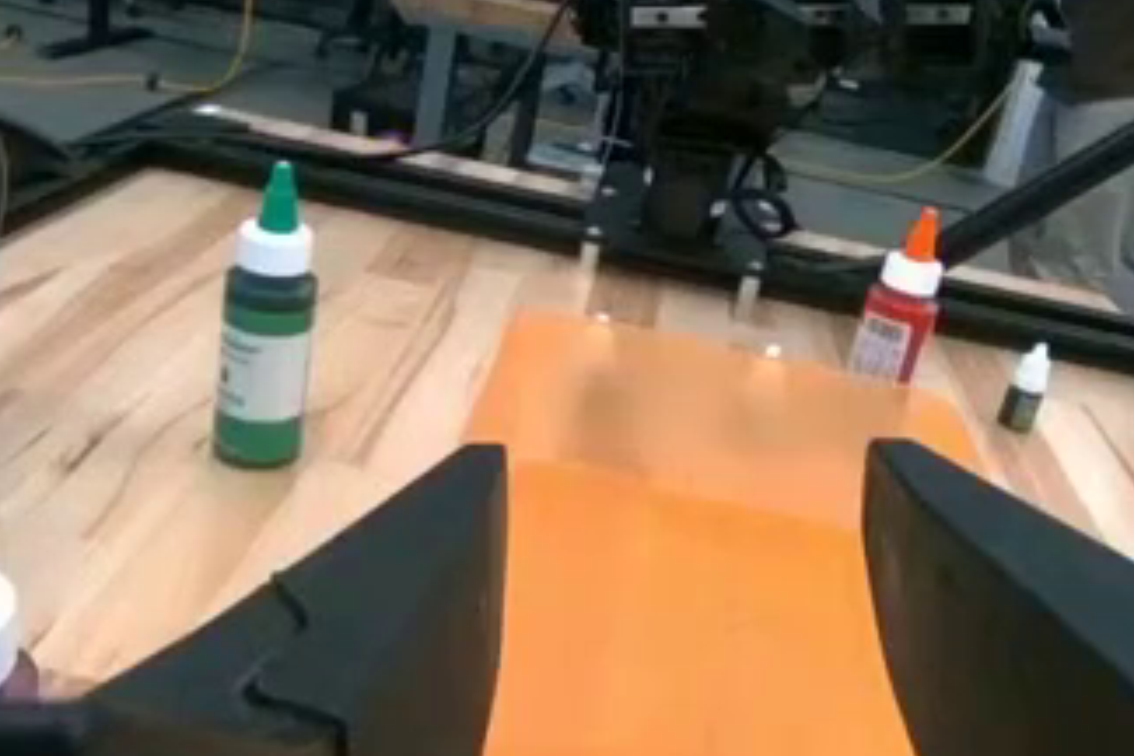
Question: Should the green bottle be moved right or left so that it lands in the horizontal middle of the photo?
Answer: Right.

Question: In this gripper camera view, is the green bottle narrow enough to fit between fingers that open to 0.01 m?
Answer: No.

